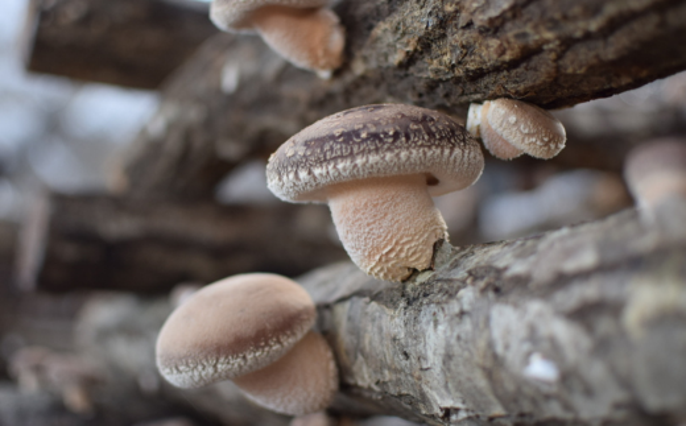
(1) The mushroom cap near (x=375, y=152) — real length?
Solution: about 0.055 m
